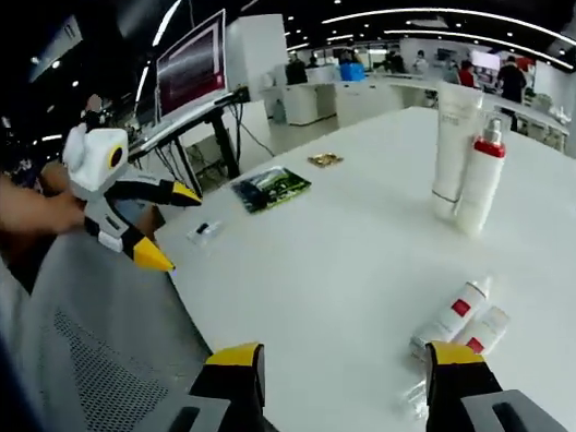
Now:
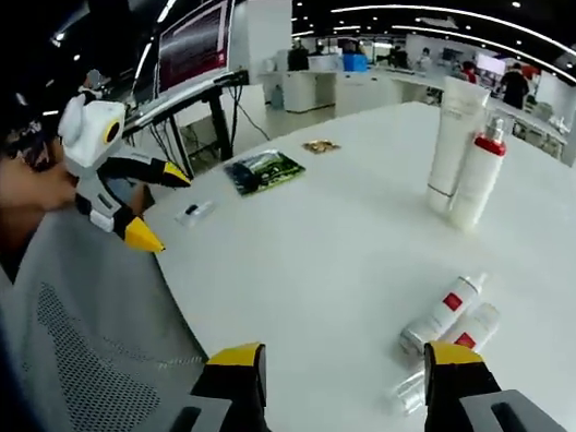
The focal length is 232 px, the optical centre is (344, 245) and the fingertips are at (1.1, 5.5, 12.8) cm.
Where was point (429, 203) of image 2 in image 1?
[434, 209]
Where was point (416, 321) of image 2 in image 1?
[423, 327]
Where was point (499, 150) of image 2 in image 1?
[498, 152]
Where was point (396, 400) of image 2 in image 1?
[407, 405]
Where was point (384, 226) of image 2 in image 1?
[391, 236]
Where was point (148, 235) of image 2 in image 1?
[157, 254]
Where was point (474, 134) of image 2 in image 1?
[473, 138]
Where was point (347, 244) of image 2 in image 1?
[356, 256]
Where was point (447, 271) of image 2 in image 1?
[454, 276]
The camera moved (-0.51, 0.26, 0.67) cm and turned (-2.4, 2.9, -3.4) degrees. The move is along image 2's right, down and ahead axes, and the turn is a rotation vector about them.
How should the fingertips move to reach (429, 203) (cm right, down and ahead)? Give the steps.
Same point in image 1: (434, 209)
Lens distortion: small
Corrected for the turn = (434, 209) rotated by (2.4, -2.9, 3.4) degrees = (424, 205)
Parallax in x = 424 - 429 = -5 px, too small to triangulate
Estimated depth ~ 31.4 cm
Right of the camera ~ 12.2 cm
Down from the camera ~ -6.1 cm
Offset = (right, down, depth) - fingertips = (12.2, -6.1, 31.4) - (1.1, 5.5, 12.8) = (11.1, -11.6, 18.6) cm
Between the fingers? no
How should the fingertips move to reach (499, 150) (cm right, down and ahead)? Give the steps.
Same point in image 1: (498, 152)
Lens distortion: too large to triangulate
Estimated depth ~ 19.2 cm
Right of the camera ~ 16.6 cm
Down from the camera ~ -10.3 cm
Offset = (right, down, depth) - fingertips = (16.6, -10.3, 19.2) - (1.1, 5.5, 12.8) = (15.5, -15.8, 6.4) cm
Between the fingers? no
